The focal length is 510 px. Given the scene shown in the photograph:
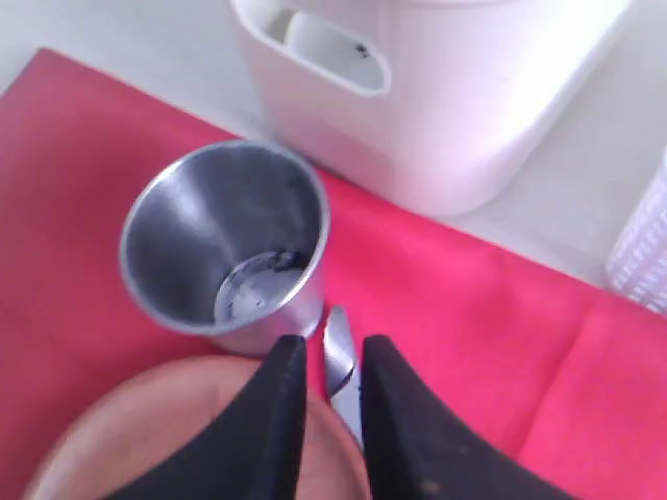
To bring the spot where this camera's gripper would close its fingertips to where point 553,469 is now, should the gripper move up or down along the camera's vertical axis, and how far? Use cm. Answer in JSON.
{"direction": "down", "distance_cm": 6.2}

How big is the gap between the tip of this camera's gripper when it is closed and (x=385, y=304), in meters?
0.129

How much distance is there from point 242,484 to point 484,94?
0.503 feet

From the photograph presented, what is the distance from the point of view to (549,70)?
19.1 cm

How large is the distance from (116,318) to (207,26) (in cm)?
21.6

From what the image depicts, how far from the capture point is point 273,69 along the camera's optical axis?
23.2 cm

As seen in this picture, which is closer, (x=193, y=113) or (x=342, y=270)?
(x=342, y=270)

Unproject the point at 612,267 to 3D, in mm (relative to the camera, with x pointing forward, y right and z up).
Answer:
(235, 127, -17)

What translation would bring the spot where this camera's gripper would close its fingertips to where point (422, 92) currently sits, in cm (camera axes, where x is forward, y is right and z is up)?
(5.8, 3.0, 8.1)

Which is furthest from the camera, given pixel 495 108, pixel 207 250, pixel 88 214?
pixel 88 214

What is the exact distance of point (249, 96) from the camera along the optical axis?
32.9 centimetres

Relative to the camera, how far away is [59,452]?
221mm

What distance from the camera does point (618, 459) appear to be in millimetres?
205

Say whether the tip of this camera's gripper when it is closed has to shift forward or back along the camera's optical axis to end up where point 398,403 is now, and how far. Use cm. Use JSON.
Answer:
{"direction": "back", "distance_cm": 3.4}

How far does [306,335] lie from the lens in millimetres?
240

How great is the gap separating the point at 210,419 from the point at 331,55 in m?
0.204

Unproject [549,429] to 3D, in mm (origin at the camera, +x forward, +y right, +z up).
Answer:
(214, 90, -82)

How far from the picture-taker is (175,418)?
23.0 cm

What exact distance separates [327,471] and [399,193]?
12.8cm

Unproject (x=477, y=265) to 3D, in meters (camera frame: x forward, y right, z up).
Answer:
(0.249, 0.071, -0.017)

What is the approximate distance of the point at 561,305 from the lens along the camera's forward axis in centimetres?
23.4

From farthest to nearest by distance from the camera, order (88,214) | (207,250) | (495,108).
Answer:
(88,214) > (207,250) > (495,108)

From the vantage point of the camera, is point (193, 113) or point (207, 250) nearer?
point (207, 250)

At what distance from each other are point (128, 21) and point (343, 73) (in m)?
0.182

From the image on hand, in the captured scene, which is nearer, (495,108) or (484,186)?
(495,108)

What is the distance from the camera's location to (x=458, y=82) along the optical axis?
172 mm

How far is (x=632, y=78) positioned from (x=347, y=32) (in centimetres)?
21.1
